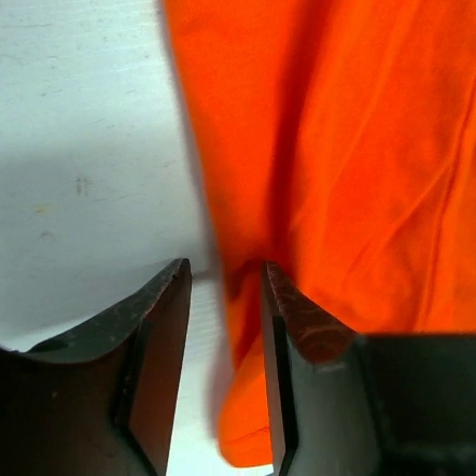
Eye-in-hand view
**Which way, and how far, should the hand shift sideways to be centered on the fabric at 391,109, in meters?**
0.056 m right

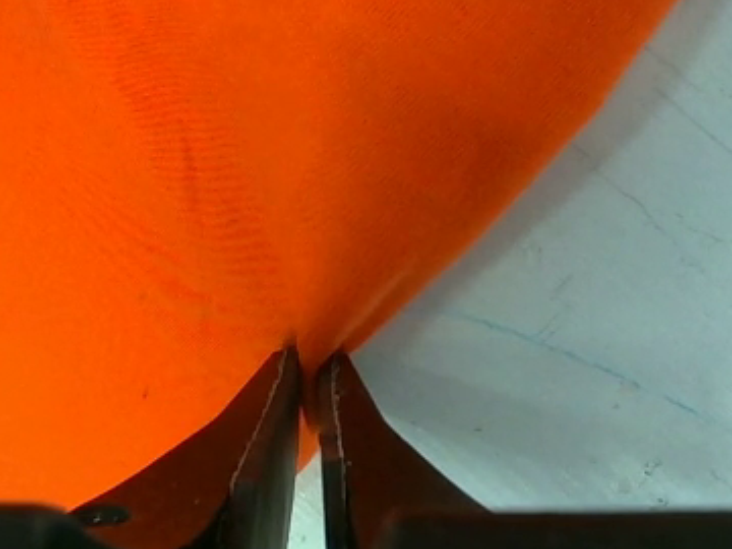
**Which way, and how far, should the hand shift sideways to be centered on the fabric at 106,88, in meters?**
0.037 m left

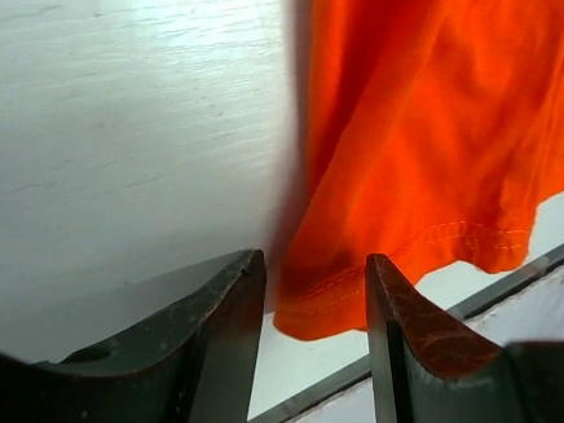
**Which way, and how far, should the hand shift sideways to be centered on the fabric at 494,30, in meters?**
0.053 m right

